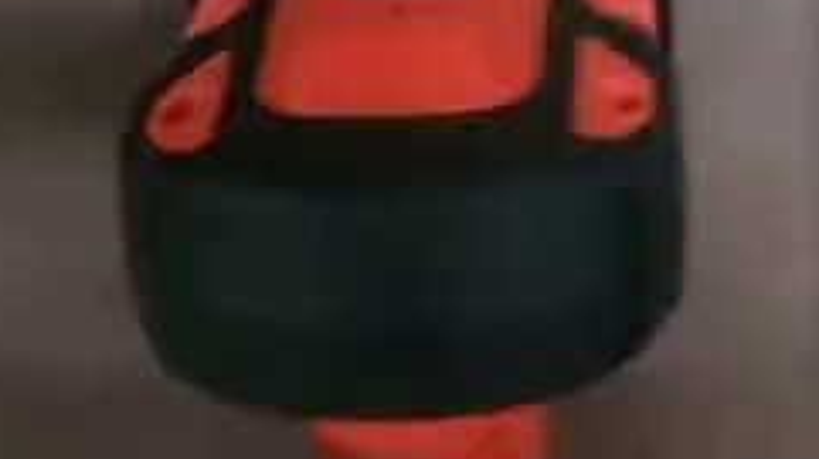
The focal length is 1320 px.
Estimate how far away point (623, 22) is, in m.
0.170
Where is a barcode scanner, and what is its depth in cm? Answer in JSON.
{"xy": [402, 195], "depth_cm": 13.9}
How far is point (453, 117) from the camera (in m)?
0.147
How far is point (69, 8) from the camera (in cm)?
22.9
